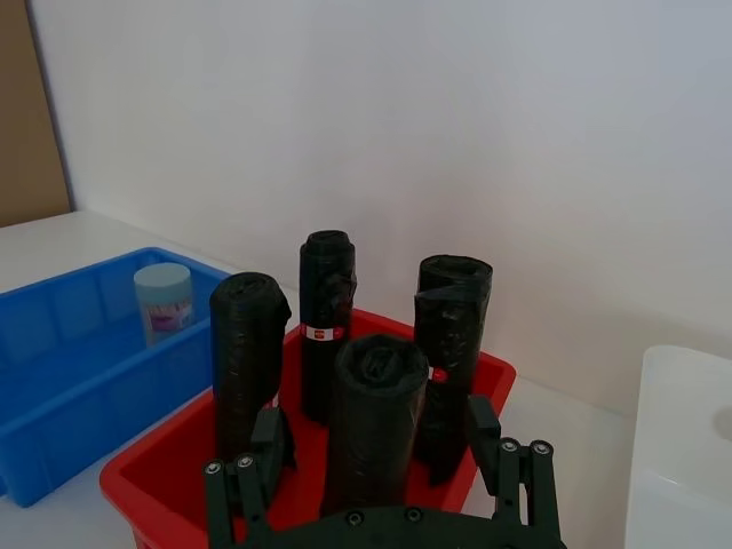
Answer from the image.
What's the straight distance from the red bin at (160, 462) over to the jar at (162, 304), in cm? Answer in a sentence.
From the red bin at (160, 462) to the jar at (162, 304) it is 17.7 cm.

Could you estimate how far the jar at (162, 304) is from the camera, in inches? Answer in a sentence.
The z-distance from the camera to the jar at (162, 304) is 16.1 in.

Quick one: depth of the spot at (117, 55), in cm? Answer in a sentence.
The spot at (117, 55) is at a depth of 59.9 cm.

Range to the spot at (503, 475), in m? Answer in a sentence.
The spot at (503, 475) has a depth from the camera of 0.131 m.

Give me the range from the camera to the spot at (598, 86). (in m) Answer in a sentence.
Along the camera's viewing axis, the spot at (598, 86) is 0.341 m out.

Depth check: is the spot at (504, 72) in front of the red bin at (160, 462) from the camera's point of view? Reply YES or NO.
NO

